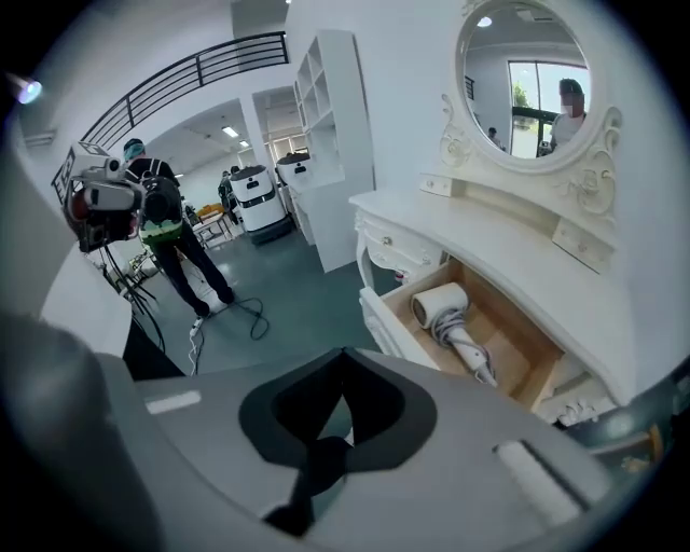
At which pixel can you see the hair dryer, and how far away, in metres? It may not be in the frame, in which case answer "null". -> [446, 314], 0.28 m
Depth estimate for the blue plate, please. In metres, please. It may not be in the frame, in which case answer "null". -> null
